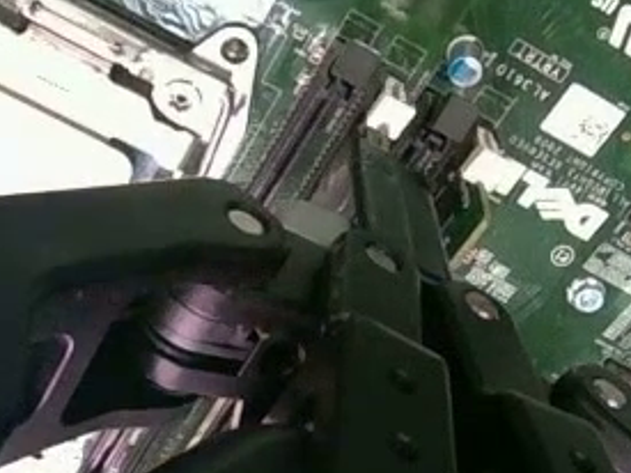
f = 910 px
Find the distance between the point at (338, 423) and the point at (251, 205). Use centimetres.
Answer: About 4.5 cm
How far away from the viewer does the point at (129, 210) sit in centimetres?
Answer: About 10.7 cm
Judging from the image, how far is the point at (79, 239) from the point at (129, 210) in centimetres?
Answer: About 1.1 cm
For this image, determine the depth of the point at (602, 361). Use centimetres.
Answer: About 21.1 cm
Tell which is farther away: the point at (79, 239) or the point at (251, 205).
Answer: The point at (251, 205)
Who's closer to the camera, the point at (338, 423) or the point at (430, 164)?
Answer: The point at (338, 423)
